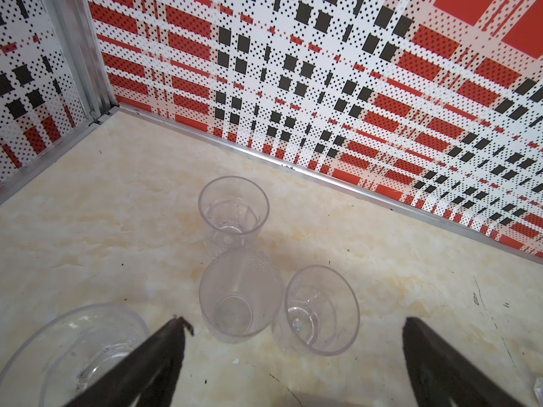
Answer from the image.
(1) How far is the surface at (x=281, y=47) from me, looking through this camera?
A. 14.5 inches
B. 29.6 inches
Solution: A
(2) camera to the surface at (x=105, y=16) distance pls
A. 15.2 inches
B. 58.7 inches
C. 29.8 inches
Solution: A
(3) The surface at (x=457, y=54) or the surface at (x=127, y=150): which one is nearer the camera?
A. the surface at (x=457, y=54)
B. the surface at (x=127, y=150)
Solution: A
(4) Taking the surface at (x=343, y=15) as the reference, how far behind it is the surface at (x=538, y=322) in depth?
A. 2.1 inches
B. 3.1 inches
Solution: B
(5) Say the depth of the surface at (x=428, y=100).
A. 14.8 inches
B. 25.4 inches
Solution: A
